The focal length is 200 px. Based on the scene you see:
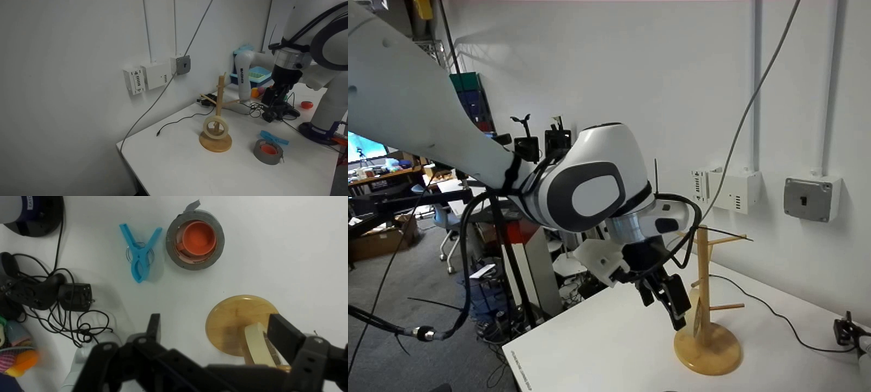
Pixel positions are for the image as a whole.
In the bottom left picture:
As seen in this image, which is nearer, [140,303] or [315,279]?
[315,279]

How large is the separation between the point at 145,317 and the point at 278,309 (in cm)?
30.0

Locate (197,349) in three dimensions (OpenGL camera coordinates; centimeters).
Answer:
(5.8, -13.9, -51.0)

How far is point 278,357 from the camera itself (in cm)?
35.4

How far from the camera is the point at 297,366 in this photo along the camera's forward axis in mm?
87

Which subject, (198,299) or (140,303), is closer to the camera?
(198,299)

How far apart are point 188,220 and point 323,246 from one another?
0.249m

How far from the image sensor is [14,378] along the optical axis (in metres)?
0.679

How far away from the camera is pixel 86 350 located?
1.600 ft

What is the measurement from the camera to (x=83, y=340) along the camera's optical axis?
1.673ft

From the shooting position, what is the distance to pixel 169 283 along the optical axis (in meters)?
0.438

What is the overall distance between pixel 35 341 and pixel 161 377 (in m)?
0.639

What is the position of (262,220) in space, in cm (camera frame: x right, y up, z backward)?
(15.7, 13.2, -35.6)

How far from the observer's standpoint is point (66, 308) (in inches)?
17.65

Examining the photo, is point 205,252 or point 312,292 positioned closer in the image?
point 205,252

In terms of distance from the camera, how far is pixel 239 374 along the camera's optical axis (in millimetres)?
91

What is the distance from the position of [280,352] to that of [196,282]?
0.296 meters
